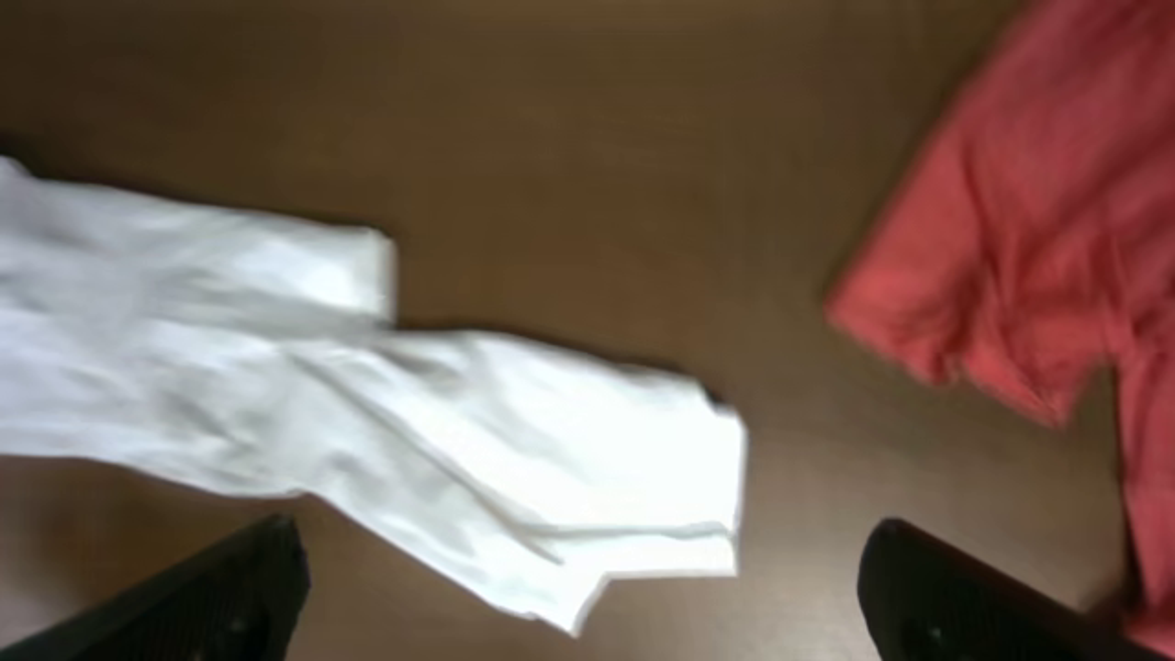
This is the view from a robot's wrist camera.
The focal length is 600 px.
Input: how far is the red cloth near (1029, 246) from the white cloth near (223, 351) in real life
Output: I get 507 millimeters.
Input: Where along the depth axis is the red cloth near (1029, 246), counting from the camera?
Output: Maybe 371 millimeters.
